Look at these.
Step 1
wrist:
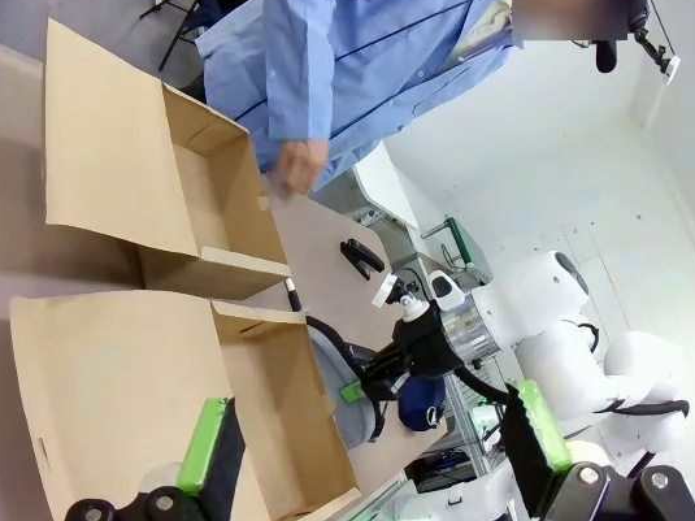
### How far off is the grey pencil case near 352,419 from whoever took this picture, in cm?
approximately 66.5 cm

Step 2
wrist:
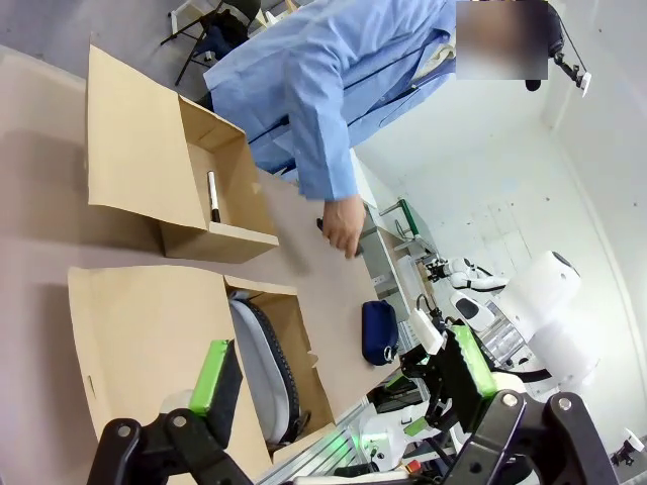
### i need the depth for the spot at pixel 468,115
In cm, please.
approximately 314.3 cm

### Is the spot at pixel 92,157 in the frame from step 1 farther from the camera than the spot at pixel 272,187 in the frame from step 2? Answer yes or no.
no

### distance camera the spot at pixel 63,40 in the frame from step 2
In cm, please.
approximately 125.6 cm

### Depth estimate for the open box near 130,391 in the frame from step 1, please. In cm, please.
approximately 32.1 cm

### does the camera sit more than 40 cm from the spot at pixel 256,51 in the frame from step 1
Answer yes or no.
yes

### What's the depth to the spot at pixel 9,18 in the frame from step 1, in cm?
approximately 127.2 cm

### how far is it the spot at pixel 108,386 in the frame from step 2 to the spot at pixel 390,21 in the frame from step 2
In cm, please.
approximately 76.8 cm

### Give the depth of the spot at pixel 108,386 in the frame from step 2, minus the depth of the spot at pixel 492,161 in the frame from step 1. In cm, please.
-338.2 cm

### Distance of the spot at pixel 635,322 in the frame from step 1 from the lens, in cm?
approximately 294.8 cm

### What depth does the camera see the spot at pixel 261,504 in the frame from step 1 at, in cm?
approximately 37.0 cm

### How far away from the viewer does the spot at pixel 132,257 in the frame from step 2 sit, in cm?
approximately 43.1 cm

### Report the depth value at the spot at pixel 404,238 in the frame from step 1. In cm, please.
approximately 221.3 cm

